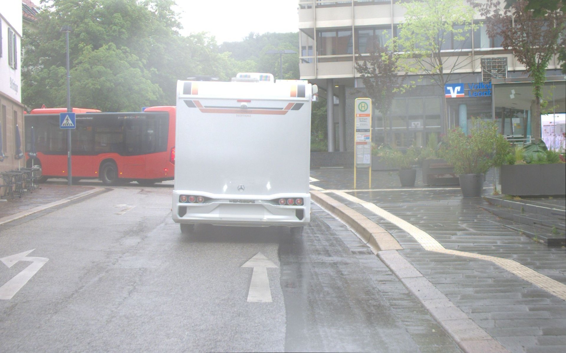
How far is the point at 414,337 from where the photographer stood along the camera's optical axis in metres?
8.62

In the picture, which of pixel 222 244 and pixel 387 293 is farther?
pixel 222 244

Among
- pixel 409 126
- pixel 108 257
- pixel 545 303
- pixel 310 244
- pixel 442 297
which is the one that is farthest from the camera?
pixel 409 126

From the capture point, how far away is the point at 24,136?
32.9 meters

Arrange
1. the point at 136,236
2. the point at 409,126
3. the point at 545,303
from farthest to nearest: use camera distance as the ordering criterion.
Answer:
the point at 409,126 > the point at 136,236 > the point at 545,303

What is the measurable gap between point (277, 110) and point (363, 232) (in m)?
3.76

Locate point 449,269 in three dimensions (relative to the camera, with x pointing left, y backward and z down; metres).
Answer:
(-2.10, -12.57, 1.20)

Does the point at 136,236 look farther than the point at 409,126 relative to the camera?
No

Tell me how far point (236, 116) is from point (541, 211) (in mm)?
6363

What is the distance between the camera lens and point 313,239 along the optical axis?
16929mm

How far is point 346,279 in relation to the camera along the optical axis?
39.6ft

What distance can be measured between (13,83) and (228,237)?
18.1 metres

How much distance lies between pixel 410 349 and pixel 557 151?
1570 centimetres

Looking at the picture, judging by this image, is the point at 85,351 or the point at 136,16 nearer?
the point at 85,351

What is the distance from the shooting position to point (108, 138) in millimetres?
38064

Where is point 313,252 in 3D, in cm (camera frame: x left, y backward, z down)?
(-52, -1604, 126)

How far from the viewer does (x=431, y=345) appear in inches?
317

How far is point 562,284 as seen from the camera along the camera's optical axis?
11.1m

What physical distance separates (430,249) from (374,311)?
18.0ft

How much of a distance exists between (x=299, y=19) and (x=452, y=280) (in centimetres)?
5542

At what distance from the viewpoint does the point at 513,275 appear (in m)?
12.1

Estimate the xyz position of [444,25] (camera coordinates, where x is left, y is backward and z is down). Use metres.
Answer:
(-5.25, -32.40, -4.71)

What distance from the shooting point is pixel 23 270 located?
12.6 m
